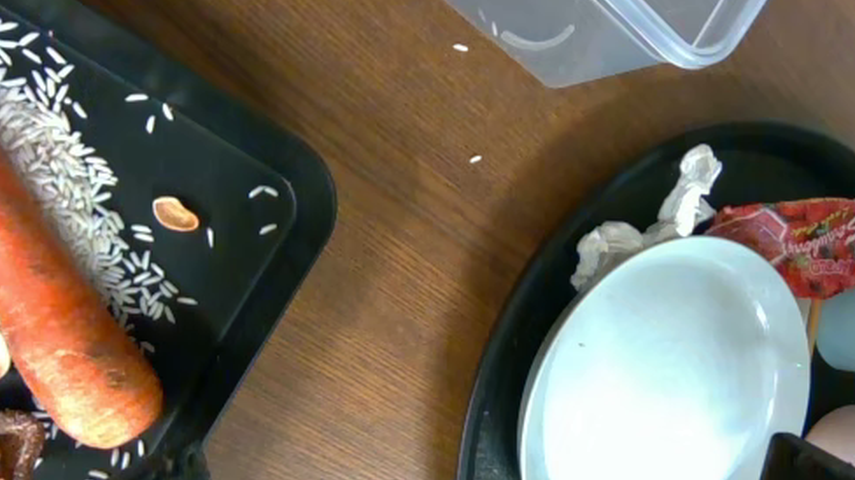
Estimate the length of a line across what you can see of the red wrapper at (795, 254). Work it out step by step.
Real span ~ 5.2 cm
Opposite edges: (795, 200), (795, 293)
Apparent span = 293 - 200 = 93 px
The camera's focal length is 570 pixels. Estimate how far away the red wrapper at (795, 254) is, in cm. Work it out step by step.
Depth = focal length * real span / apparent span = 570 * 5.2 / 93 = 31.9 cm
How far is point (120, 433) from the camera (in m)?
0.19
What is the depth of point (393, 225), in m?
0.25
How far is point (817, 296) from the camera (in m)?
0.32
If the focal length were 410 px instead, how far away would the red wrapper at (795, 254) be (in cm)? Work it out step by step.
Depth = focal length * real span / apparent span = 410 * 5.2 / 93 = 22.9 cm
